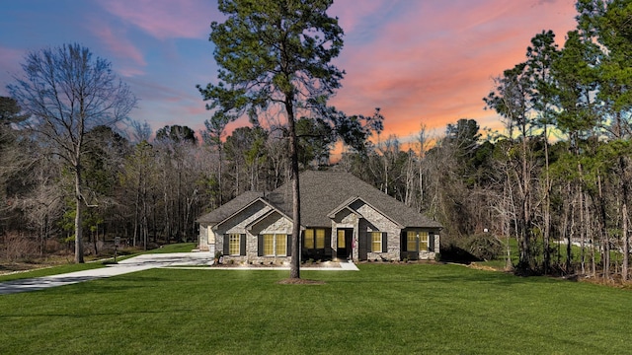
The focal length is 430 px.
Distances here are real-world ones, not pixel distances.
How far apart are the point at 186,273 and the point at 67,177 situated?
15986mm

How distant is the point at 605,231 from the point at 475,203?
84.6 ft

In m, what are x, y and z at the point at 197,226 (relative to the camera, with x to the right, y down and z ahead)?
(-18.58, 7.69, 68.25)

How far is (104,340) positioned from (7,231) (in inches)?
1415

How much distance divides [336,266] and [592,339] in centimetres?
1906

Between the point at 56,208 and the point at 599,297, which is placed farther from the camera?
the point at 56,208

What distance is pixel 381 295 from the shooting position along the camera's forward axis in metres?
15.9

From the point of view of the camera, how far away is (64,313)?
11938mm

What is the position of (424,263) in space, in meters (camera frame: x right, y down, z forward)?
(7.67, 6.13, 30.75)

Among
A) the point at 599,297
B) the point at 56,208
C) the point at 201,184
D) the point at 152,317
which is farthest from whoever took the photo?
the point at 201,184

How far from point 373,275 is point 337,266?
4954 mm

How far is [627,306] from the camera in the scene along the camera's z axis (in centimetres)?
1472

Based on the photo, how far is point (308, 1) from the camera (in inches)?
751

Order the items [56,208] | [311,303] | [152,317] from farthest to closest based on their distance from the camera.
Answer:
[56,208]
[311,303]
[152,317]

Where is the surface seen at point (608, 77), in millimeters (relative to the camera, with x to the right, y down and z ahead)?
(9961, -3410, 14750)

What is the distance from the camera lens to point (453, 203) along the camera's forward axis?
42375 mm

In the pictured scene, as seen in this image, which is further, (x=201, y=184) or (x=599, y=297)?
(x=201, y=184)

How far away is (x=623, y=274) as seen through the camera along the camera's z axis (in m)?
20.5

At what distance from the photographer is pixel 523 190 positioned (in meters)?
26.5

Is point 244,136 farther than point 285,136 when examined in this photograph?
Yes

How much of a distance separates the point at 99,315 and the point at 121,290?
533cm

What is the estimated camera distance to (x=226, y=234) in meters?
30.8

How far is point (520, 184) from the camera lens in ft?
85.3
